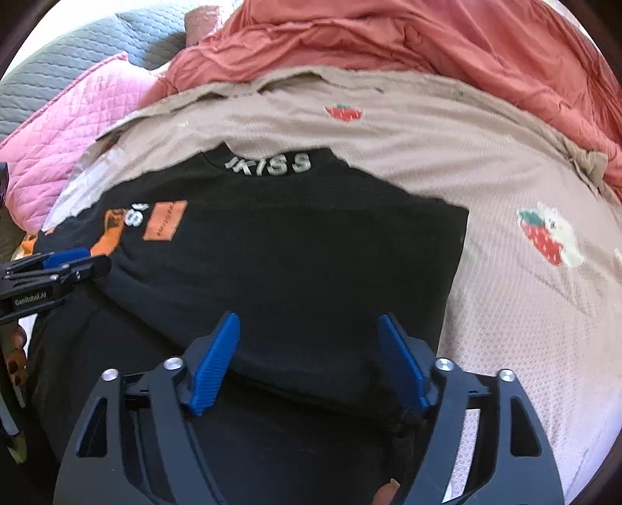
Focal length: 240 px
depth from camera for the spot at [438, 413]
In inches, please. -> 1.9 inches
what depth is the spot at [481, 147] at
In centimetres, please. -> 22.8 centimetres
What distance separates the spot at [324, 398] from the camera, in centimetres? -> 10.7 centimetres
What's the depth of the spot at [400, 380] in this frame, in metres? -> 0.079 metres
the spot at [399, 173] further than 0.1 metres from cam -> yes
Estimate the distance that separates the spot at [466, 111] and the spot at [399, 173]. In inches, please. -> 8.8 inches
